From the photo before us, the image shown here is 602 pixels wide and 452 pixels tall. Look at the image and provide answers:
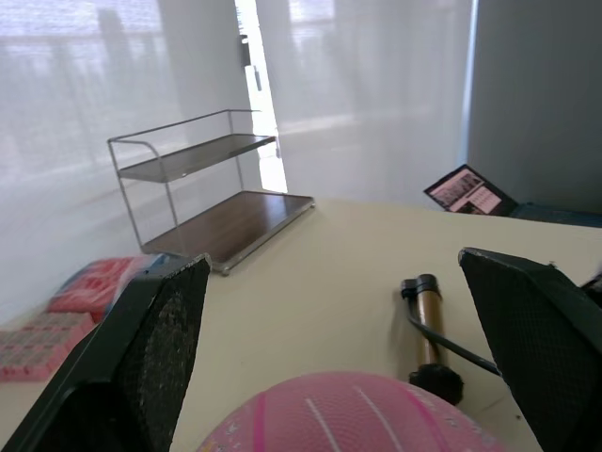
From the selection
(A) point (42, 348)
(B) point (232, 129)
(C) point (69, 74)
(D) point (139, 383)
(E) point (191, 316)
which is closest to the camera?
(D) point (139, 383)

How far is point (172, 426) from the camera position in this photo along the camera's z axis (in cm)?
7.4

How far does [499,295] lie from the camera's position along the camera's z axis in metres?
0.085

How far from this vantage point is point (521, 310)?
7.7 cm

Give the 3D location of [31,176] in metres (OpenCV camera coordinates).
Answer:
(-0.414, -0.076, 0.563)

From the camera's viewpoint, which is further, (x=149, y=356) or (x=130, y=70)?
(x=130, y=70)

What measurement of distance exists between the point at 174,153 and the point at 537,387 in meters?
0.720

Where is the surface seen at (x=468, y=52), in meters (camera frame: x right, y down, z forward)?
(0.507, -0.527, 1.121)

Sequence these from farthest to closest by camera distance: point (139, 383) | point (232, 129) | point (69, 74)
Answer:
1. point (232, 129)
2. point (69, 74)
3. point (139, 383)

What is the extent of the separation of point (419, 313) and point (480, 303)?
327mm

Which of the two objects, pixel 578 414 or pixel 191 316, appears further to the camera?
pixel 191 316

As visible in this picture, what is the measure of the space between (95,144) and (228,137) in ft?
0.861

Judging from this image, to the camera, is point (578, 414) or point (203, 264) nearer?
point (578, 414)

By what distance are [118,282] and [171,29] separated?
526mm

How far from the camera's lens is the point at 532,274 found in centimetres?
7.5

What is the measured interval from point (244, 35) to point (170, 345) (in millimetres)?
967

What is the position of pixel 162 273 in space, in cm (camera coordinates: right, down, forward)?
(-3.0, 1.0, 7.9)

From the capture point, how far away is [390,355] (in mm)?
370

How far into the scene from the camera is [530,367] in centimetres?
7.4

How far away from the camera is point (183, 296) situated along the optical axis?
0.273 ft

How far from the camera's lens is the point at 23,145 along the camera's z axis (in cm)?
55.3

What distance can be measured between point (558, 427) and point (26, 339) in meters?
0.543

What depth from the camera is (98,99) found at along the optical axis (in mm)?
637
